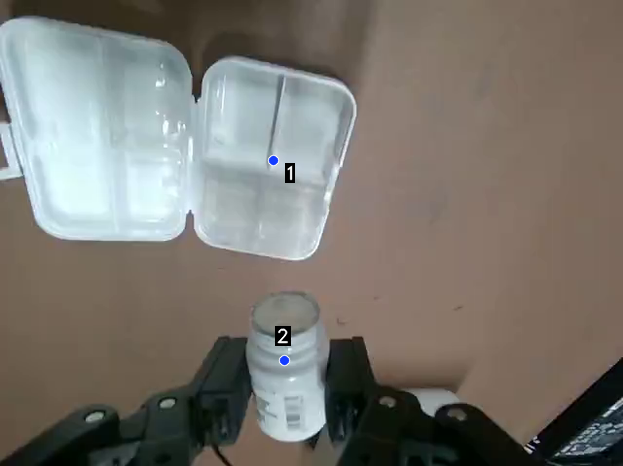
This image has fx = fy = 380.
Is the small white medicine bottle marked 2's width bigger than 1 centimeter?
Yes.
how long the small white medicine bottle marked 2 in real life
Maybe 5.3 centimeters.
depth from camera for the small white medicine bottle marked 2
11.5 centimeters, roughly.
